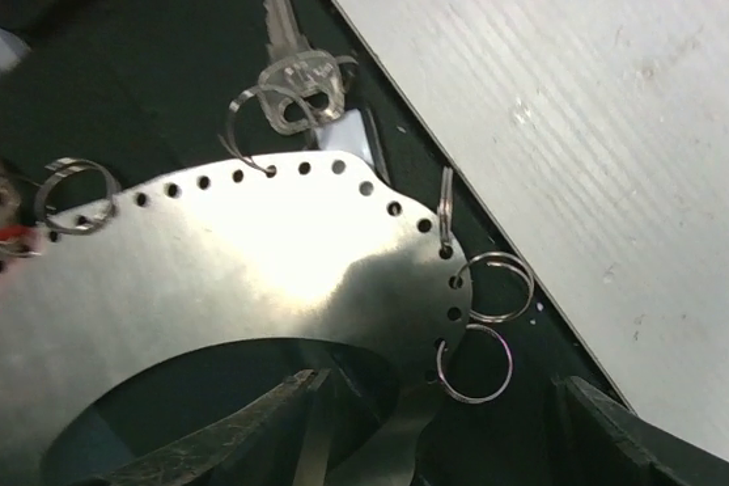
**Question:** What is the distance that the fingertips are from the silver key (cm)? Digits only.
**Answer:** 9.5

